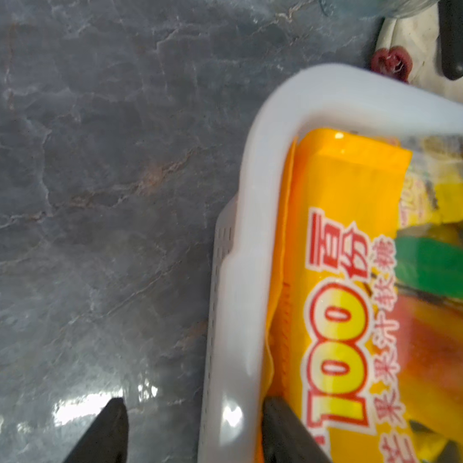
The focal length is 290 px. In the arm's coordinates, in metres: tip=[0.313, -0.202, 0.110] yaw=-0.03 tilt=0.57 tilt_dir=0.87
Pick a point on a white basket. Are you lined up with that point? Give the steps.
White basket: at (343, 97)
Where the gripper would land: (190, 411)
Gap right in the image ≈ 0.051 m
Gap up in the image ≈ 0.100 m
Image right, in the arm's axes = (cos(yaw), sin(yaw)) = (cos(-0.03), sin(-0.03)) = (1.000, -0.030)
Image up, in the arm's axes = (-sin(yaw), cos(yaw)) = (0.030, 1.000)
Move = gap right × image right + gap up × image up = 0.051 × (1.000, -0.030) + 0.100 × (0.030, 1.000) = (0.054, 0.098) m
Target = tip + move = (0.313, -0.202) + (0.054, 0.098) = (0.367, -0.104) m
Distance to move = √(0.054² + 0.098²) = 0.112 m
Lined up (within 0.02 m)? 0.112 ≥ 0.02, so no
